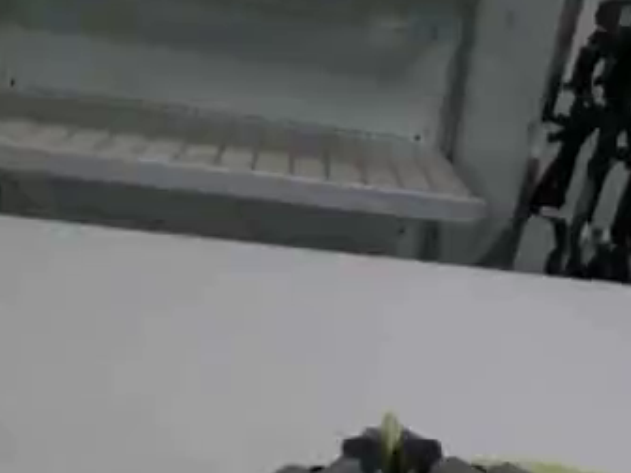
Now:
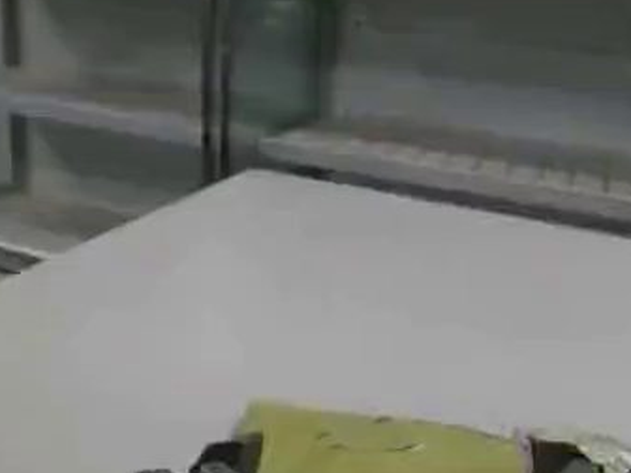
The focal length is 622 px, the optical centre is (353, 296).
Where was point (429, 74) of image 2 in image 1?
[112, 37]
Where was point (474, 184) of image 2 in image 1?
[174, 177]
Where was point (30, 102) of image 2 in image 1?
out of view
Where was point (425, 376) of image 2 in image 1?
out of view
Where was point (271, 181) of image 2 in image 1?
out of view
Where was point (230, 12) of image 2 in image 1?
out of view
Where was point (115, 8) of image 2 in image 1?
out of view
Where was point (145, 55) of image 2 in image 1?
out of view
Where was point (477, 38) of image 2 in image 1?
out of view
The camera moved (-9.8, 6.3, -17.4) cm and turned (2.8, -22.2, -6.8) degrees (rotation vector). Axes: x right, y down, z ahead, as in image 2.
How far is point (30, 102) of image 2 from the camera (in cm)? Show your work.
Match in image 1: out of view, so can't triangulate
Estimated depth ≈ 137.8 cm
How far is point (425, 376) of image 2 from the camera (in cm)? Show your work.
Match in image 1: out of view, so can't triangulate
Estimated depth ≈ 37.8 cm
